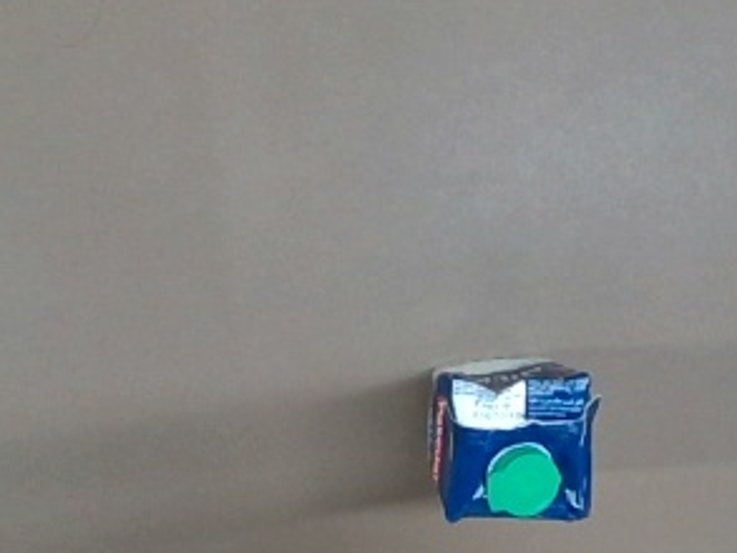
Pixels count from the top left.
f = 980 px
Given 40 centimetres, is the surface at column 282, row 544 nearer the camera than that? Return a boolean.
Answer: false
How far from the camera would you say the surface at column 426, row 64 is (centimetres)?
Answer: about 63.1 centimetres
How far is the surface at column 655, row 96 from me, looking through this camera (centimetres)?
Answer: about 62.1 centimetres
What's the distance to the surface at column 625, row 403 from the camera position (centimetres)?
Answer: about 62.7 centimetres
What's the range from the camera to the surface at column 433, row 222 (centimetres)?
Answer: about 63.3 centimetres
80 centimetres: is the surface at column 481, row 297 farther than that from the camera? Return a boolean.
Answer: false
